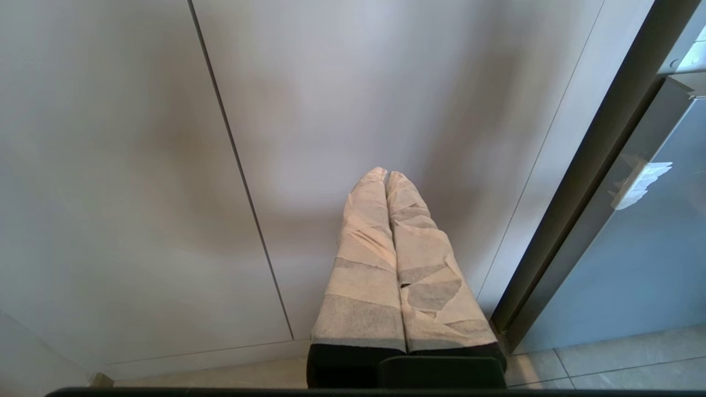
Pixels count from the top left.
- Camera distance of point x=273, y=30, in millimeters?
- ~380 mm
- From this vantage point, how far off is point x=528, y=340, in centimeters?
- ~90.7 cm
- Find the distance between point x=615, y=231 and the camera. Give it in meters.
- ~0.601 m
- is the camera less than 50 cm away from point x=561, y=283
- no
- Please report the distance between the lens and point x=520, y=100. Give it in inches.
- ~19.2 in
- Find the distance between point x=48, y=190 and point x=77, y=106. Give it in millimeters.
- ~147 mm
